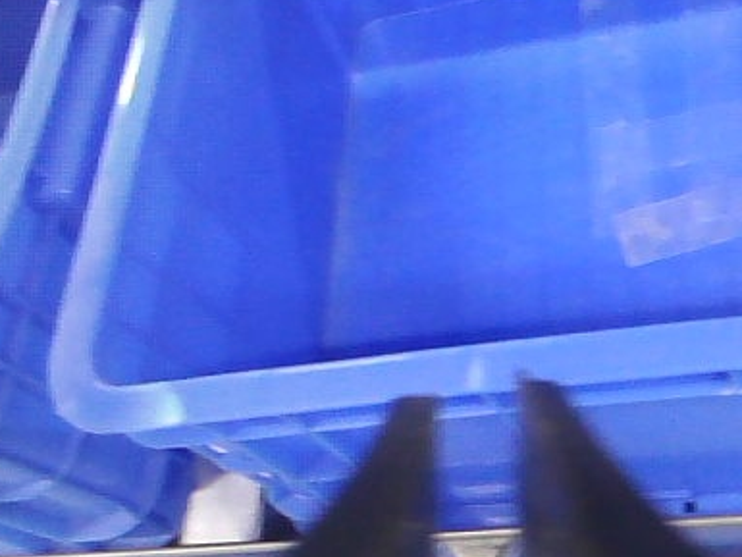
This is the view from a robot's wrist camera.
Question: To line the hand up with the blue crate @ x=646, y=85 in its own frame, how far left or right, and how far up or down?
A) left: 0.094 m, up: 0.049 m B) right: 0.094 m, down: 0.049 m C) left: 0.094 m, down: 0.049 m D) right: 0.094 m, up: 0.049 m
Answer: B

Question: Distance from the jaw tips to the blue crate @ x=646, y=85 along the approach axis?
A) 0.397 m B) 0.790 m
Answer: A

